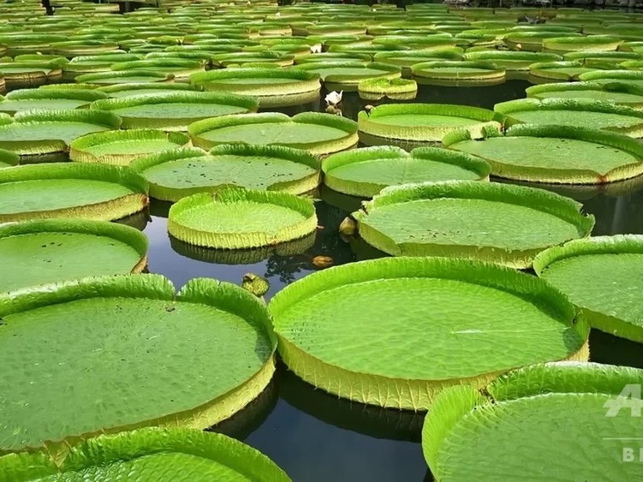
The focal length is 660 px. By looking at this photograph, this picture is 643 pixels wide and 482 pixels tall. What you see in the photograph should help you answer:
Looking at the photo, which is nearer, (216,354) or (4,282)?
(216,354)

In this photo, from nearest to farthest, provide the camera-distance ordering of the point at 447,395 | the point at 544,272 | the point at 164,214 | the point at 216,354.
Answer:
the point at 447,395 → the point at 216,354 → the point at 544,272 → the point at 164,214

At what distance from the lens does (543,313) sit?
6.74 feet

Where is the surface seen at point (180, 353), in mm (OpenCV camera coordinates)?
(-399, 317, 1888)

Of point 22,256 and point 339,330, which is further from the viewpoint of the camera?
point 22,256

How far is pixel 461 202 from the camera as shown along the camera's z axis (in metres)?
3.11

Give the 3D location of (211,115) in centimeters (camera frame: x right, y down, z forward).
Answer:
(-82, -95, 502)

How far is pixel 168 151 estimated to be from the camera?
3.80 m

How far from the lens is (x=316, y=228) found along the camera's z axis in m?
3.04

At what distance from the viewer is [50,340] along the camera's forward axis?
1982mm

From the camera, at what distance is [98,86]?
622 cm

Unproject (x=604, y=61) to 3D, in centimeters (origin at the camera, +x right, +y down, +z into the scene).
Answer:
(309, -197, 713)

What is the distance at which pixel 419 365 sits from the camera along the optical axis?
1798 millimetres

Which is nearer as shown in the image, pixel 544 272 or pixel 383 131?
pixel 544 272

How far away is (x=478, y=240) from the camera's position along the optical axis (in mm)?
2651

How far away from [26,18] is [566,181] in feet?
44.3

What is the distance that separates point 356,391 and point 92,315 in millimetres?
901

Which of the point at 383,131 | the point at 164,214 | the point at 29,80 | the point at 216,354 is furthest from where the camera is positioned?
the point at 29,80

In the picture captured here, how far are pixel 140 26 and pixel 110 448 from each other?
11.4 metres

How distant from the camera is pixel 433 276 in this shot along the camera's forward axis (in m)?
2.34

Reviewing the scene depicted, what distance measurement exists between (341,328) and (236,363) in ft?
1.11

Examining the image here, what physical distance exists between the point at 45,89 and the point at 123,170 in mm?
2858

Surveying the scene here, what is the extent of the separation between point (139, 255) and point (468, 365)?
1.39 meters
